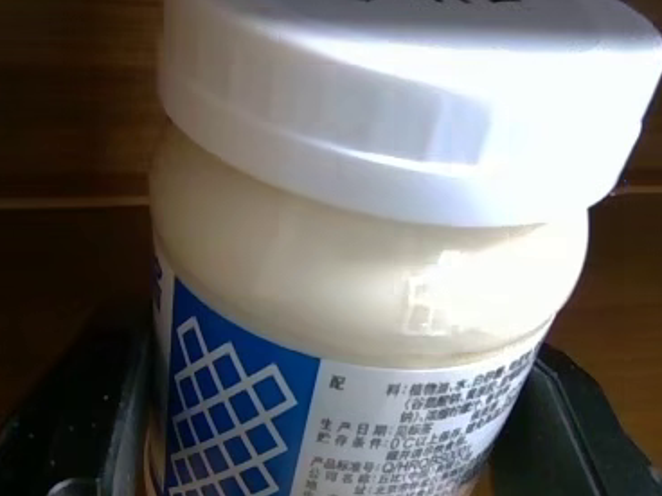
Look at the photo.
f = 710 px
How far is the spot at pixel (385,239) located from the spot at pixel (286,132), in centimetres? approx 1.4 centimetres
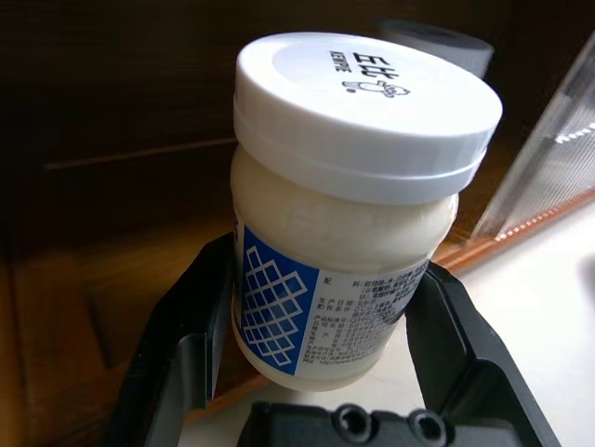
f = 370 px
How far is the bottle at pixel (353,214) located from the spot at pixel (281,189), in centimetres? approx 1.4 centimetres
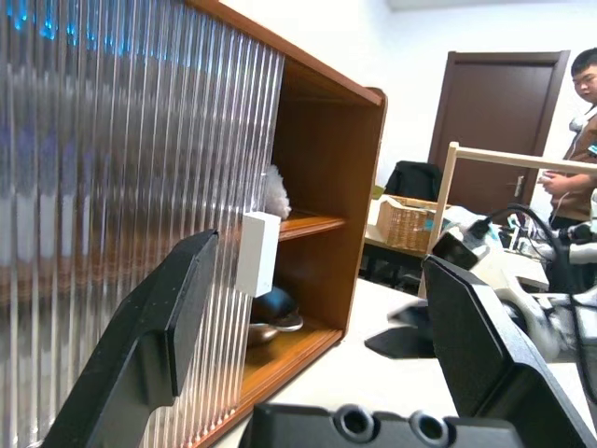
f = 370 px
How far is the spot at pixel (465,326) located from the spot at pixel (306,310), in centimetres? approx 45.6 centimetres
